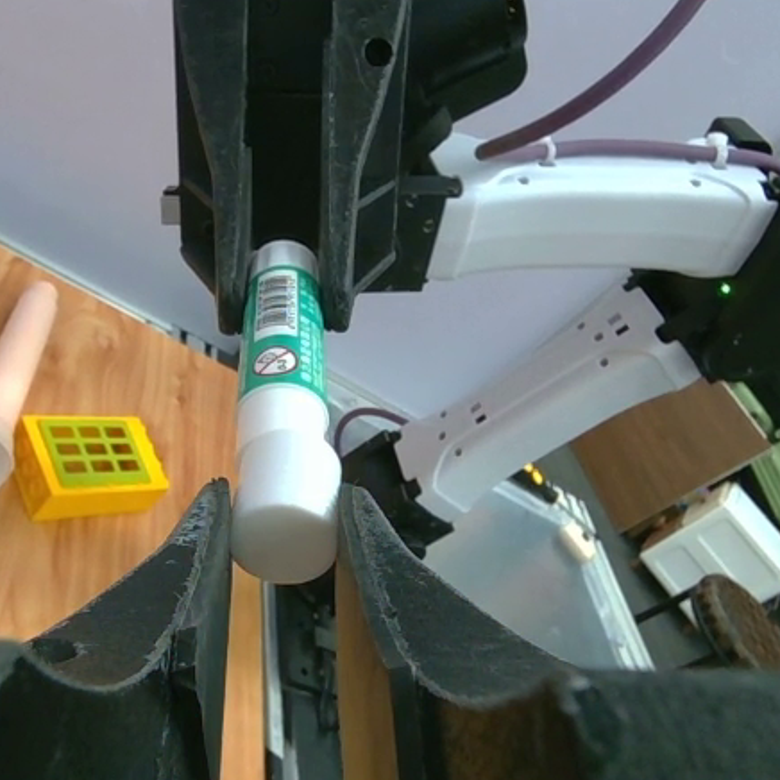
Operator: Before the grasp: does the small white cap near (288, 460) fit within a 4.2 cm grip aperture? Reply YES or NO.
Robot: YES
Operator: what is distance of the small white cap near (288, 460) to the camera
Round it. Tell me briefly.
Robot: Roughly 14 cm from the viewpoint.
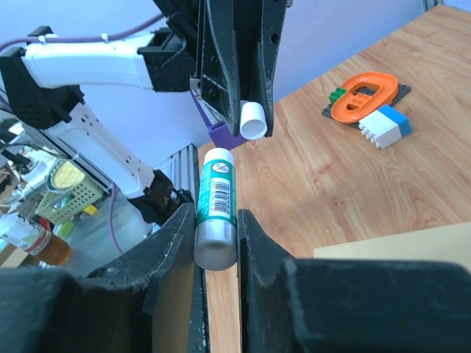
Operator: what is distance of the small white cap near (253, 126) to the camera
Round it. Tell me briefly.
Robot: Roughly 23 cm from the viewpoint.
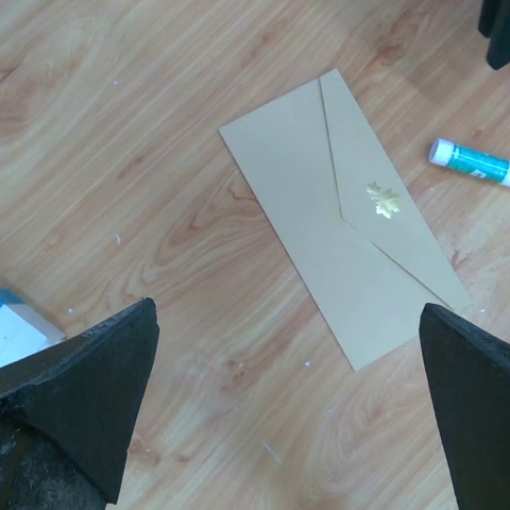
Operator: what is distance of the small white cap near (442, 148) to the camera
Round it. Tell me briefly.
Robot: Roughly 36 cm from the viewpoint.
